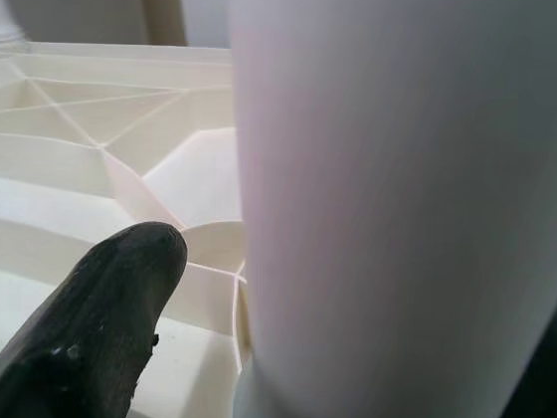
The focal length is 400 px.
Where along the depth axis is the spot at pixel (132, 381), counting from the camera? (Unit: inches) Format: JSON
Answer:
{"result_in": 2.4}
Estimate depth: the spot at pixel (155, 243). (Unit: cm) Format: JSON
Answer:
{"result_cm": 7.7}
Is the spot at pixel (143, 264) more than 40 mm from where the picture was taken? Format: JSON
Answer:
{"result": true}
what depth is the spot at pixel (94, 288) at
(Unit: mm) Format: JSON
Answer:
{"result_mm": 65}
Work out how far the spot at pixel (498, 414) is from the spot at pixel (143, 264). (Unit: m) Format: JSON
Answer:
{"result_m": 0.066}
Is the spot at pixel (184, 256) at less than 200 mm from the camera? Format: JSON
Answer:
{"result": true}
